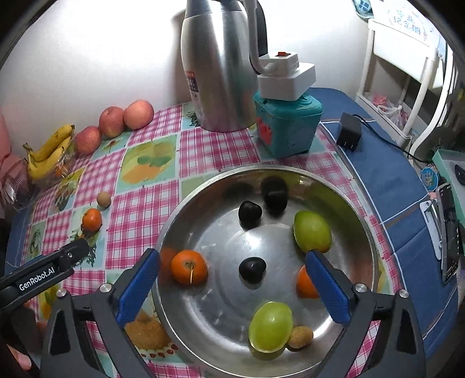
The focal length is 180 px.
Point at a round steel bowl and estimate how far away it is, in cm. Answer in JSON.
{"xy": [350, 232], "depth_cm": 16.8}
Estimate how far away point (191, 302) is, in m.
0.162
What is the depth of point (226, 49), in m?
0.185
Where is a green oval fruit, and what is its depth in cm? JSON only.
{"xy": [270, 325], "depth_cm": 11.8}
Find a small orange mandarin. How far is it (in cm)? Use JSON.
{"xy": [189, 267], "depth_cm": 15.6}
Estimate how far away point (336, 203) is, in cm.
18.1
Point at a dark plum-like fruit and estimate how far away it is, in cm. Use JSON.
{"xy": [252, 268], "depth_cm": 16.2}
